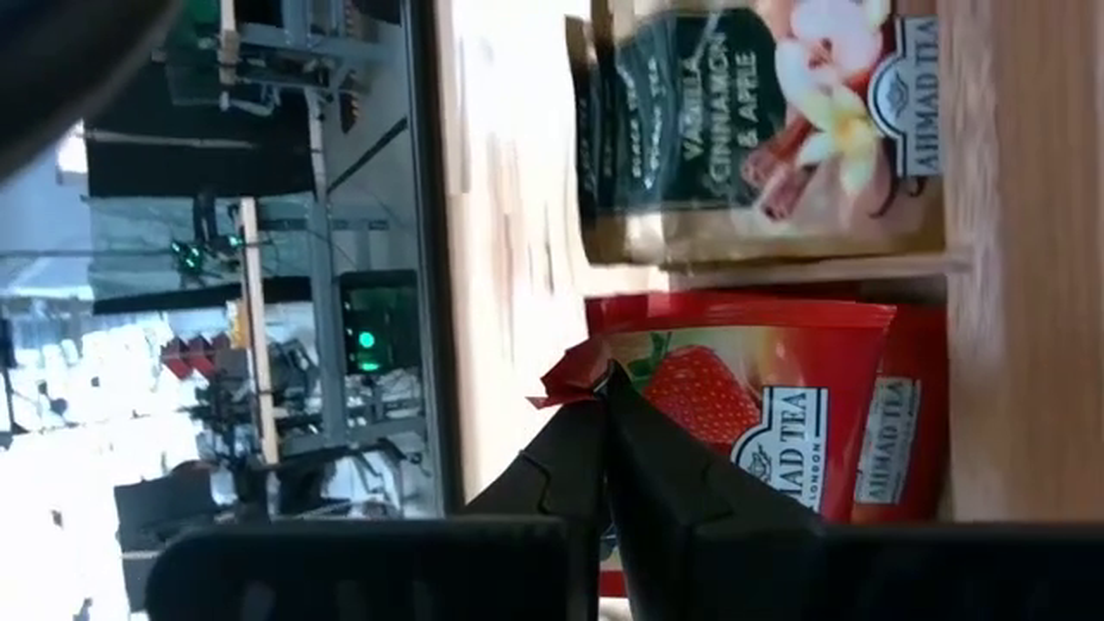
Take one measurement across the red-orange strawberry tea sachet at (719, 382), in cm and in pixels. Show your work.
True size ≈ 5.0 cm
Endpoints: (619, 361), (866, 414)
Size in the image = √((866 - 619)² + (414 - 361)²) = 253 px
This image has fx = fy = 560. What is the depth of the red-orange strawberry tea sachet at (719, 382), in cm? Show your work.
Distance = focal length × true size / size in the image = 560 × 5.0 / 253 = 11.1 cm
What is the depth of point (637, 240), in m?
0.131
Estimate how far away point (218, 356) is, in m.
2.924
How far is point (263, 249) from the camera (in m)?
2.504
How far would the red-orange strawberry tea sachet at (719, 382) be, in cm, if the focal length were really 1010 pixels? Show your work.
Distance = focal length × true size / size in the image = 1010 × 5.0 / 253 = 20.0 cm
